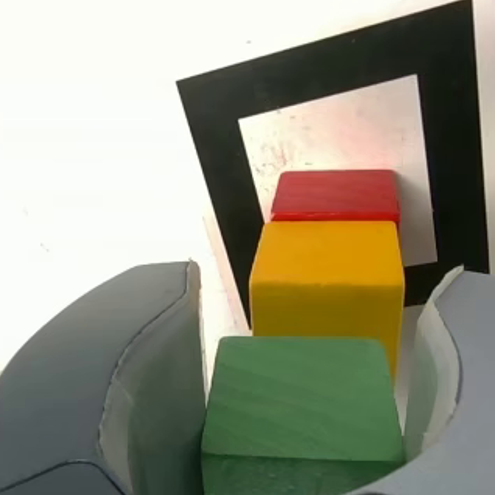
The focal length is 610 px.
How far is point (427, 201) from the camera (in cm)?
22.1
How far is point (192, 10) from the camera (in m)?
0.20
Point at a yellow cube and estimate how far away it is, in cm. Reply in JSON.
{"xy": [324, 276], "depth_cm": 16.2}
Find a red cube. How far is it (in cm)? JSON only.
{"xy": [307, 195], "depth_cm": 20.3}
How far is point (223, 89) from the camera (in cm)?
21.3
